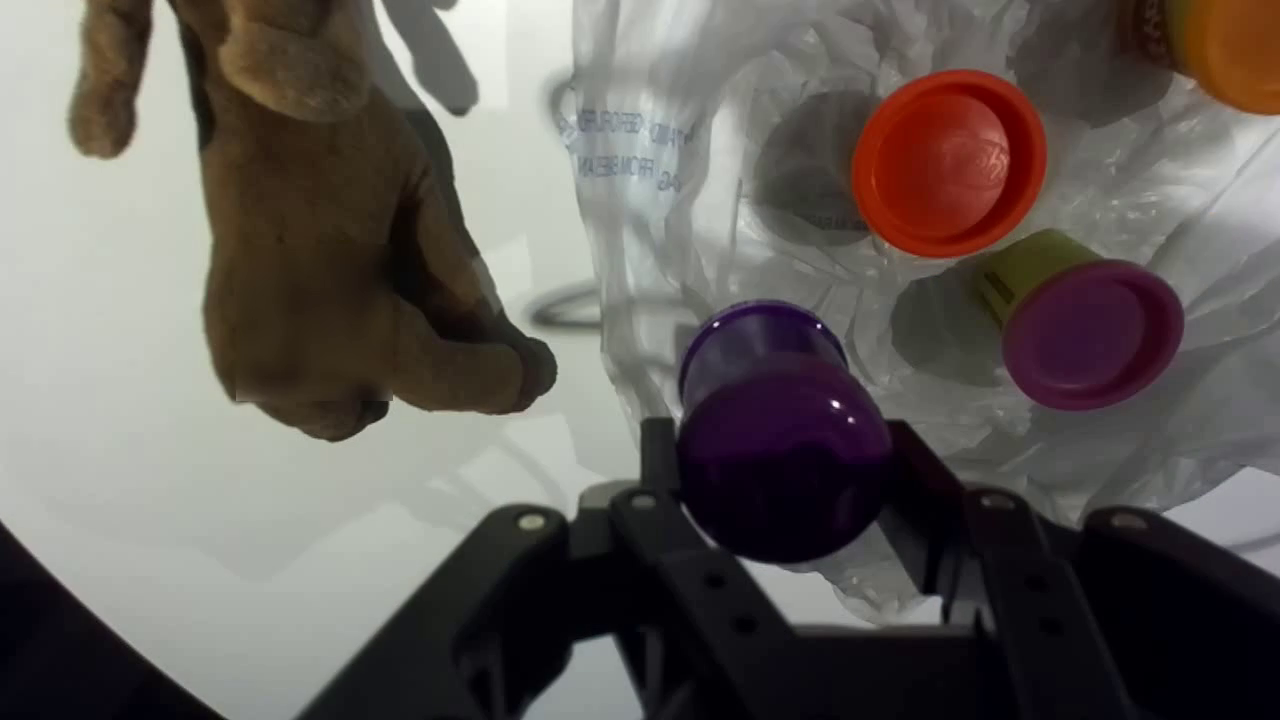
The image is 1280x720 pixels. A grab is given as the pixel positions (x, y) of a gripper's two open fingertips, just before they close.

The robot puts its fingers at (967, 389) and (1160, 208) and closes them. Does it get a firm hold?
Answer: Yes

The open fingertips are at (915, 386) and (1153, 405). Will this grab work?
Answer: No

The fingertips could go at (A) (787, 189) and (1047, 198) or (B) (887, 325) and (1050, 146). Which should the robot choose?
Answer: A

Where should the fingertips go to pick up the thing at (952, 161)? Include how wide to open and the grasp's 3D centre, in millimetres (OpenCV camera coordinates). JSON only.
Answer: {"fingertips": [[841, 236], [1022, 43]], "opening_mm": 73, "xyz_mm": [86, -67, 225]}

